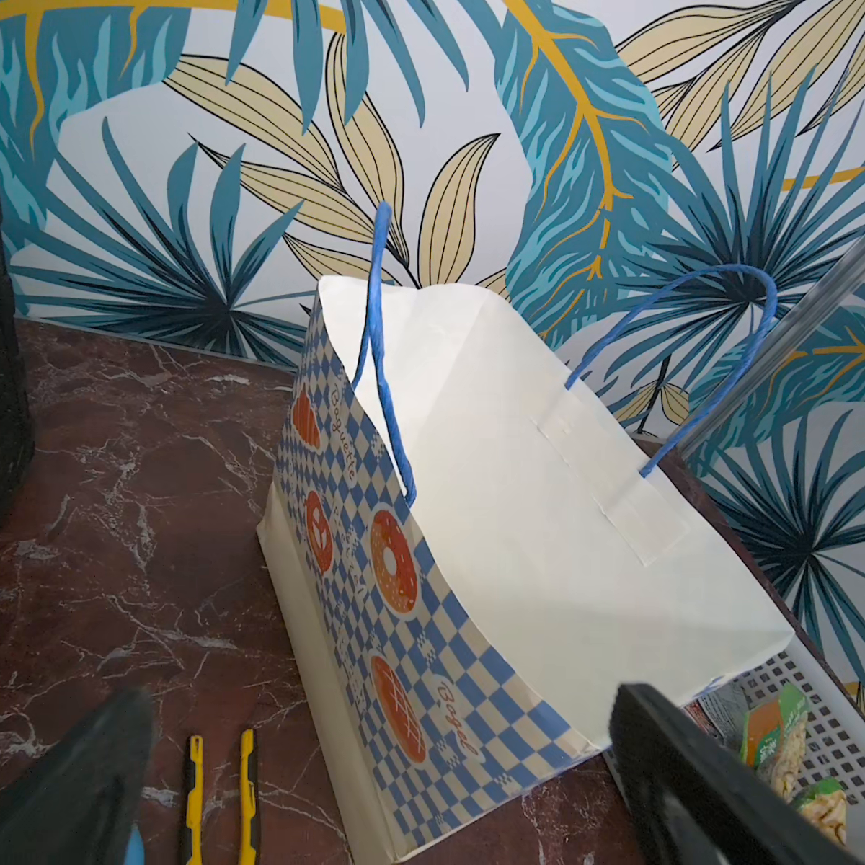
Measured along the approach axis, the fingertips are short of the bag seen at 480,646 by seven centimetres.
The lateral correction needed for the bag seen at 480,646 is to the right.
